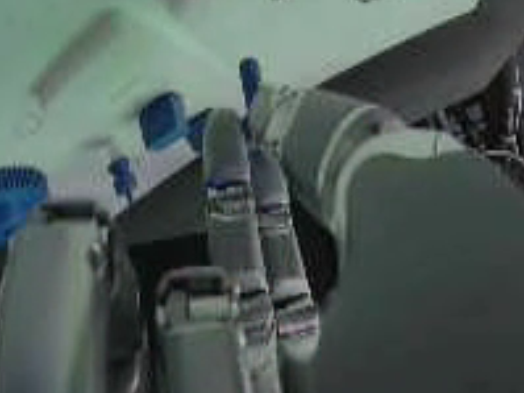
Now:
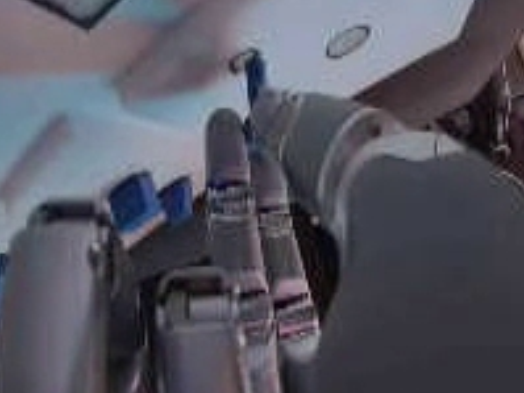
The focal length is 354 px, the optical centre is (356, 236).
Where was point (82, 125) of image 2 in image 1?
[130, 24]
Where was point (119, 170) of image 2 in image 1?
[156, 85]
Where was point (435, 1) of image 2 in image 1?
out of view
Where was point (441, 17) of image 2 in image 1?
out of view
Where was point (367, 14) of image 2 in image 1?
out of view
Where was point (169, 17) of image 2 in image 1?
out of view
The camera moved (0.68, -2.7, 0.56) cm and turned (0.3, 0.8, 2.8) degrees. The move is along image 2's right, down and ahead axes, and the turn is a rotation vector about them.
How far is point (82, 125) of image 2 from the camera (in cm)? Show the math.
In image 1: (130, 24)
Lens distortion: too large to triangulate
Estimated depth ≈ 10.0 cm
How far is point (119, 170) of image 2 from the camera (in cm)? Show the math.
In image 1: (156, 85)
Lens distortion: too large to triangulate
Estimated depth ≈ 14.1 cm
